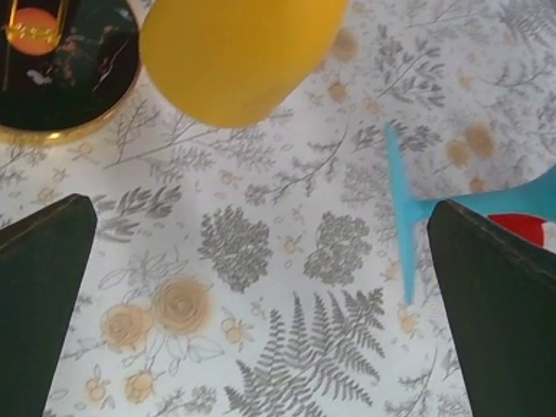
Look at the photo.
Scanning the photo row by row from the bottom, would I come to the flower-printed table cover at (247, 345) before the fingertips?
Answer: Yes
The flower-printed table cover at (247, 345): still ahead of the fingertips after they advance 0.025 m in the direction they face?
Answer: Yes
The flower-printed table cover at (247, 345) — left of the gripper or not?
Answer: Yes
